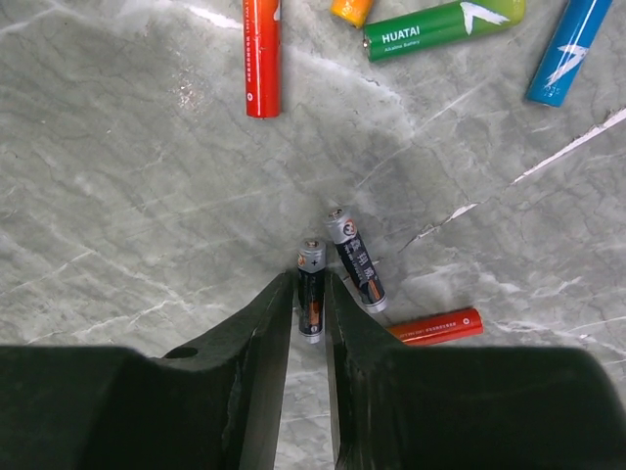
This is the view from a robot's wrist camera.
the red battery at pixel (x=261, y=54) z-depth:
4.3 in
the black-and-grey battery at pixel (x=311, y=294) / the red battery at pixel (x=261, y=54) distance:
3.3 in
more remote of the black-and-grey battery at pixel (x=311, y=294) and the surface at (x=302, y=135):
the black-and-grey battery at pixel (x=311, y=294)
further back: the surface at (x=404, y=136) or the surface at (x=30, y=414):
the surface at (x=404, y=136)
